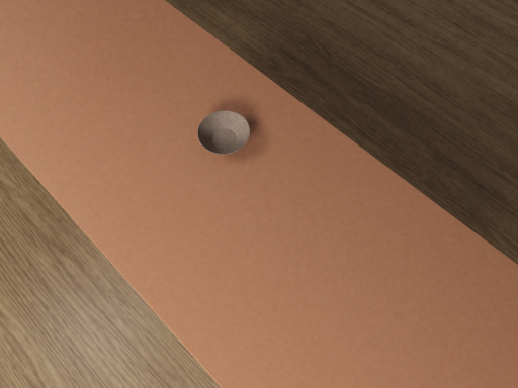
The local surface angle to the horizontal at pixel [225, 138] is 0 degrees.
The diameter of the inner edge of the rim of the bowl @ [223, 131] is 11.5 cm.
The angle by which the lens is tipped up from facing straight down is 26 degrees.
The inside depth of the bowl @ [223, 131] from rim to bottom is 2.9 cm.
